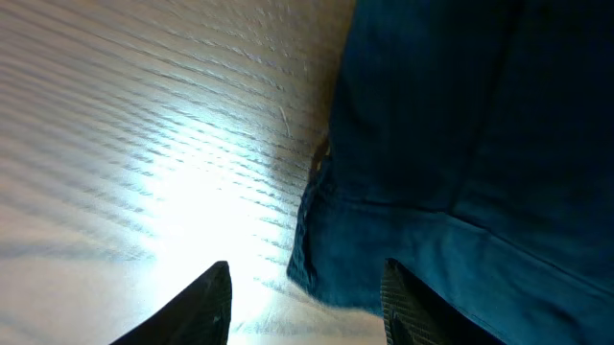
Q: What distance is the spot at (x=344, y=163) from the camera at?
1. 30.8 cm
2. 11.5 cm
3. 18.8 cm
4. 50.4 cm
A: 2. 11.5 cm
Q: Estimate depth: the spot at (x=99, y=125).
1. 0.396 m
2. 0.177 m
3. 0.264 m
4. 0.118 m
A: 4. 0.118 m
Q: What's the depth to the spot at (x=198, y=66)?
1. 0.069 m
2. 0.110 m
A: 2. 0.110 m
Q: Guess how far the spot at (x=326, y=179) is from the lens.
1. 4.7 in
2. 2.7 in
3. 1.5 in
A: 1. 4.7 in
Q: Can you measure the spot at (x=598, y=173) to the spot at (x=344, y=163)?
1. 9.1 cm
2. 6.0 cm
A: 1. 9.1 cm
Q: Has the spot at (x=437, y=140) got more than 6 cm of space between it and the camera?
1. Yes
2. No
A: 1. Yes
